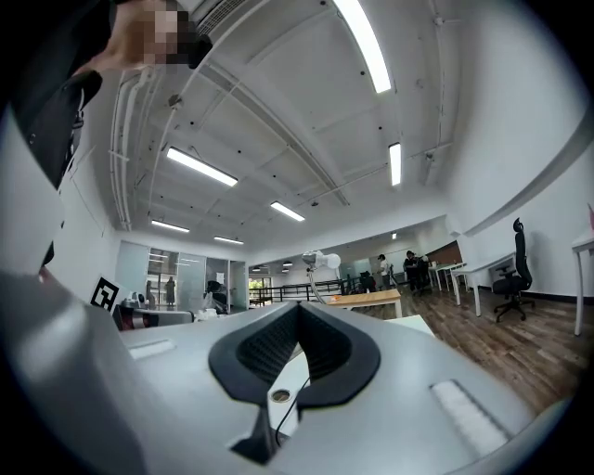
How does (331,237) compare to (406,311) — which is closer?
(406,311)

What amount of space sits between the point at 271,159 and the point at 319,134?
1162 millimetres

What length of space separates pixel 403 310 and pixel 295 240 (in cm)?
413.9

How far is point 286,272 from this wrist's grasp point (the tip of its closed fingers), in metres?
5.564

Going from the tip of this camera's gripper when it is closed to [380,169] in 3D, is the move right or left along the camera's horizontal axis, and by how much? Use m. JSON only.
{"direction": "right", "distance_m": 1.704}

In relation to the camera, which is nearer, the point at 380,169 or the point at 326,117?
the point at 326,117

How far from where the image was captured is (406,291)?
466.4cm

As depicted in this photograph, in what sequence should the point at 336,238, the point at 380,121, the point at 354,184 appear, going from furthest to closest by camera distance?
the point at 336,238 → the point at 354,184 → the point at 380,121

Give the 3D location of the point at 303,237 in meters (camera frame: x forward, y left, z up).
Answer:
(5.163, -0.147, -0.064)

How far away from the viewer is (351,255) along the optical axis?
545.7 centimetres

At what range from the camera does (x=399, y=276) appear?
464.3cm

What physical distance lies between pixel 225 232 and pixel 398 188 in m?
7.057

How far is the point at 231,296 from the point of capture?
18.801 feet

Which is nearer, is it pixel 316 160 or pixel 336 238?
pixel 316 160

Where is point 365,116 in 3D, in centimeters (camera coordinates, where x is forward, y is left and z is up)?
(178.4, -109.3, 199.9)

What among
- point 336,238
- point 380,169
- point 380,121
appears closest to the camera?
point 380,121

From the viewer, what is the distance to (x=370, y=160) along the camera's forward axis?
2.751m

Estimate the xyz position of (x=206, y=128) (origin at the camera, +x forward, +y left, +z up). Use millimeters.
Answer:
(1845, 1675, 1918)

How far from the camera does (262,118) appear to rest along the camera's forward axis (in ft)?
5.691

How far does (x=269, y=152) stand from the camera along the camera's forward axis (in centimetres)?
261.9

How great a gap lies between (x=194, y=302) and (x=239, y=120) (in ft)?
19.347

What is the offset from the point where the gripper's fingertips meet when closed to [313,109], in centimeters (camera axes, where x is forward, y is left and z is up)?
(164.2, -21.5, 203.1)

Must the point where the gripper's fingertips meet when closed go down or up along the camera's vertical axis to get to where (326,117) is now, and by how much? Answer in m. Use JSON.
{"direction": "up", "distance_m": 2.001}

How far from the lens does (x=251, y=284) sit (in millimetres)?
5620

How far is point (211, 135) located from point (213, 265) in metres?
5.013

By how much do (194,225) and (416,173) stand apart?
791.6 cm

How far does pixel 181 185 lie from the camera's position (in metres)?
3.043
